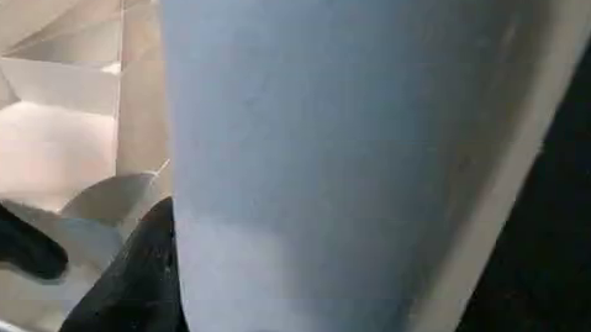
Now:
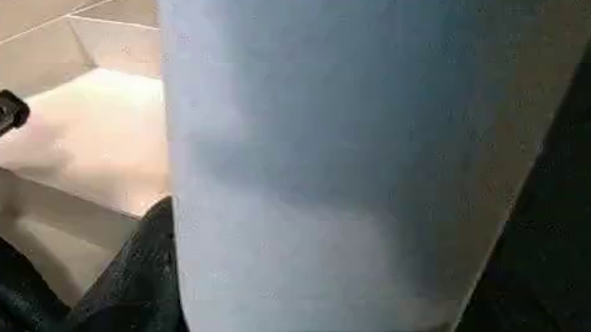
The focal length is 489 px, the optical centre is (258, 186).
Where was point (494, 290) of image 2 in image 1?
on the gripper
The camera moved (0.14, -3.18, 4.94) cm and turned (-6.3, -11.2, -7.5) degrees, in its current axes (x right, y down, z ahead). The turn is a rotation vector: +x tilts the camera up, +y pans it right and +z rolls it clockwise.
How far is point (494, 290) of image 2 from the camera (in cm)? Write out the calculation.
Match in image 1: it moves with the camera, so can't triangulate
Estimated depth ≈ 7.1 cm
